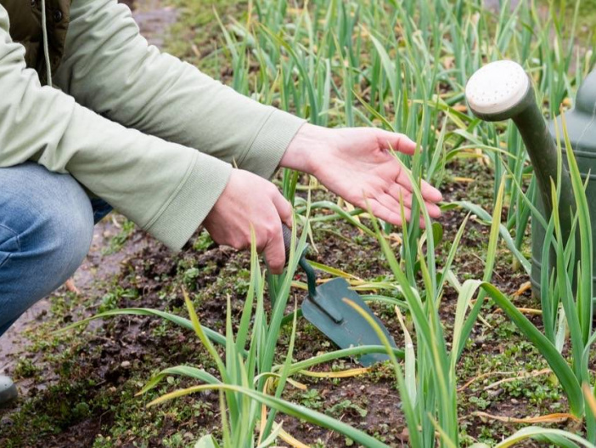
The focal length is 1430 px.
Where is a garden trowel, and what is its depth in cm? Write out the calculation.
Location: (340, 312)
Edges: (283, 227), (380, 360)
Apparent size = √((380 - 283)² + (360 - 227)²) = 165 px
Physical size ≈ 18.0 cm
Depth = focal length × physical size / apparent size = 1430 × 18.0 / 165 = 156.0 cm
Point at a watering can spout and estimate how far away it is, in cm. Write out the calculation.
Location: (529, 120)
Edges: (486, 65), (568, 227)
Apparent size = √((568 - 486)² + (227 - 65)²) = 182 px
Physical size ≈ 16.9 cm
Depth = focal length × physical size / apparent size = 1430 × 16.9 / 182 = 132.8 cm
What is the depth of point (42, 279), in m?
1.492
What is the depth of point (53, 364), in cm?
184.4
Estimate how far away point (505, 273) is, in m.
1.741
